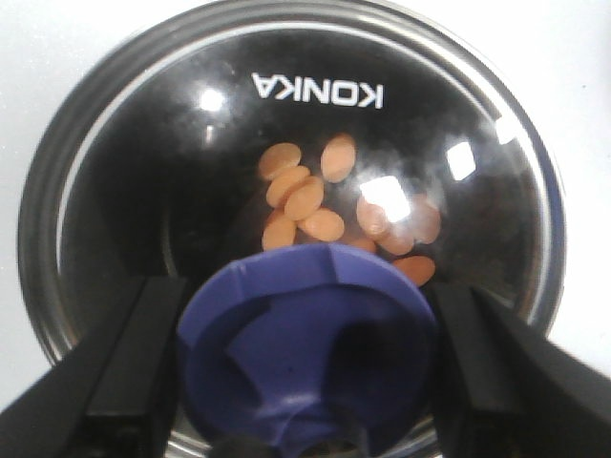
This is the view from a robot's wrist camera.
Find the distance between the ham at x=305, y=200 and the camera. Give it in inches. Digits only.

10

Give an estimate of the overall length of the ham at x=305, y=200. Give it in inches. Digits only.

1

